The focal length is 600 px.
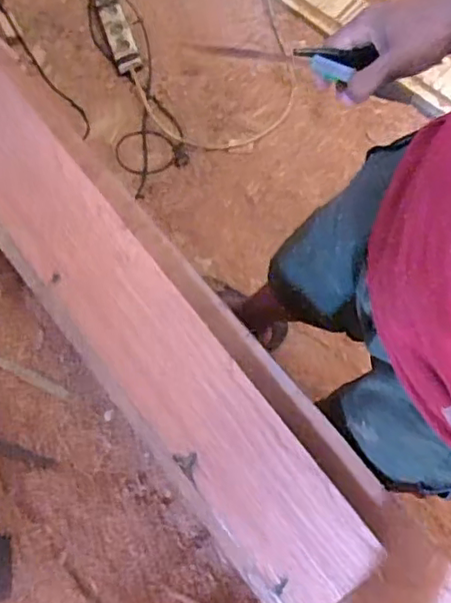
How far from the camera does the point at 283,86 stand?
64.23 inches

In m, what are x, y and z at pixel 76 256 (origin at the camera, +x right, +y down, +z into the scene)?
(-0.166, -0.050, 0.665)

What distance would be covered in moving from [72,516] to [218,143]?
3.762ft

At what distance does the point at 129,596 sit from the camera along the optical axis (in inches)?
24.28

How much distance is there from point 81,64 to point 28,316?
1.168m

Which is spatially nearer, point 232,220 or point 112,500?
point 112,500

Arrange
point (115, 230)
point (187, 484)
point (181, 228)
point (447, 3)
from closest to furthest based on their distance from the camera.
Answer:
point (447, 3), point (187, 484), point (115, 230), point (181, 228)

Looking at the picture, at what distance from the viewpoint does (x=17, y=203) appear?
27.04 inches

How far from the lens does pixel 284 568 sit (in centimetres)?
59.5

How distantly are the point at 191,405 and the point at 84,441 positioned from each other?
0.489 feet

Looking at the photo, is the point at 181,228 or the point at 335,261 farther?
the point at 181,228

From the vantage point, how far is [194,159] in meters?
1.567

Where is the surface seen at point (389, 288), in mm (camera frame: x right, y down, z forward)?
(116, -9, 436)

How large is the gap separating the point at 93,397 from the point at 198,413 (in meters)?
0.158

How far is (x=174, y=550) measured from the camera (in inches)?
25.92

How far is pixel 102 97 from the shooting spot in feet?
5.300

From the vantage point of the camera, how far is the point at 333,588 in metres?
0.590

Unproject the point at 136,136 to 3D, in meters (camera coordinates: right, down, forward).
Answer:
(-0.240, -0.441, 1.602)

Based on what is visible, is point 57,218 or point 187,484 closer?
point 187,484

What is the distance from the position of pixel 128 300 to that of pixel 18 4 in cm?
143.0

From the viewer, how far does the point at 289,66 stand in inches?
65.26

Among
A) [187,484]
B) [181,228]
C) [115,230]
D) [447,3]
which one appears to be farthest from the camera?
[181,228]

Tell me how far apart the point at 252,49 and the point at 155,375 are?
132.8 cm
